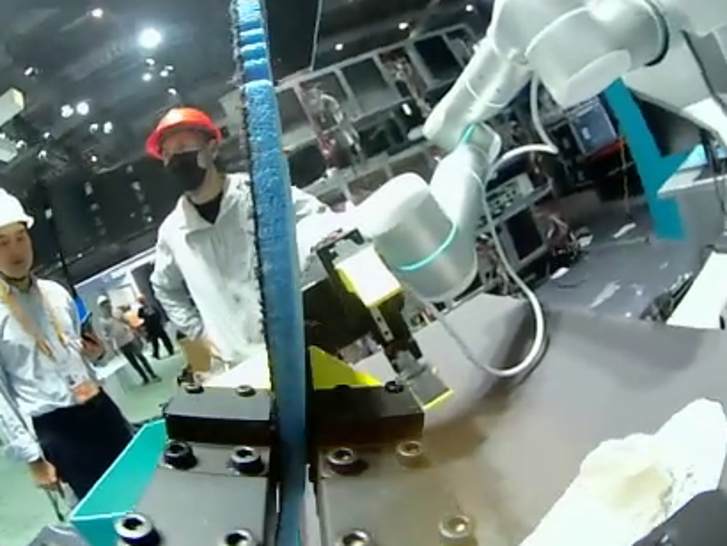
- Which sits closer to the camera, the point at (110, 247) or the point at (573, 197), in this frame? Tell me briefly.
- The point at (573, 197), I think.
- So how far away from us is the point at (179, 32) in this picture? No need to be exact. Tell me briefly.
- Close to 403 cm.
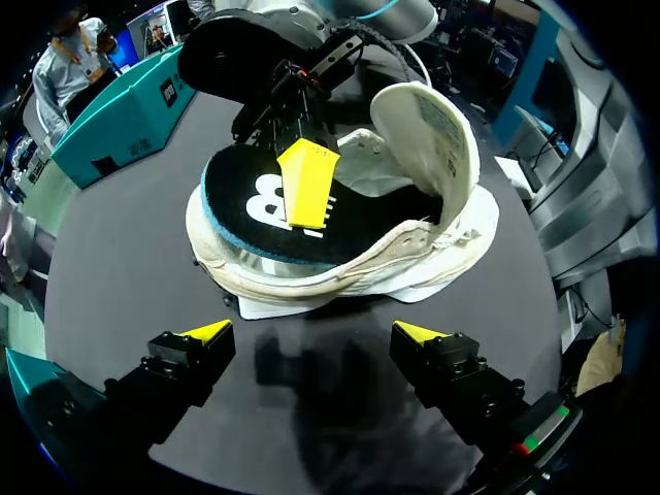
- Which sits closer to the camera, the point at (210, 131) or the point at (400, 410), in this frame? Tell me briefly.
- The point at (400, 410), I think.
- So how far away from us is the point at (270, 356) in this picture? No need to be exact. Tell me briefly.
- Close to 17 cm.
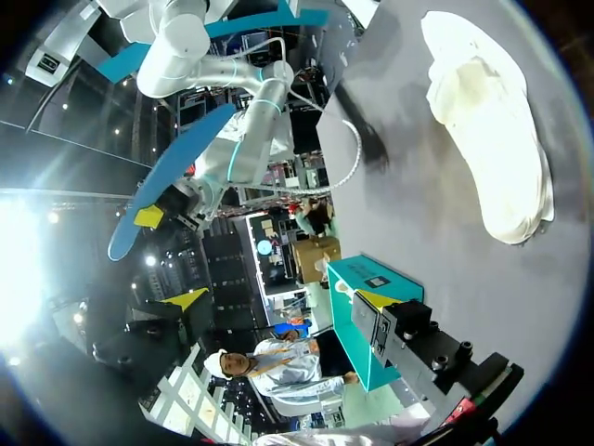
- Which sits closer to the camera, the point at (192, 242) or the point at (358, 279), in this frame? Tell me briefly.
- The point at (358, 279), I think.
- So how far away from us is the point at (352, 101) in this picture? No need to be exact. Tell me briefly.
- Close to 49 cm.
